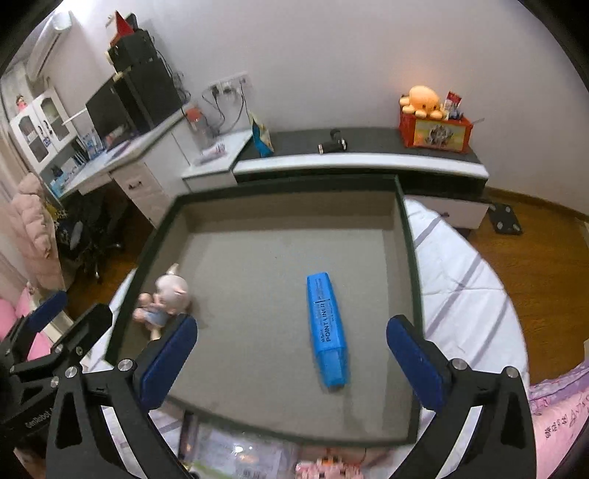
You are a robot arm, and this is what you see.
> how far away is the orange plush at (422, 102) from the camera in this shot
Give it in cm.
The camera is 65.1 centimetres from the orange plush at (422, 102).
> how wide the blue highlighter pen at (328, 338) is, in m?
Somewhere near 0.026 metres.
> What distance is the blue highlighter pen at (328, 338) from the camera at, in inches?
6.7 inches, roughly.
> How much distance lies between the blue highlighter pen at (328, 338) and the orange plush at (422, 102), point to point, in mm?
approx 970 millimetres
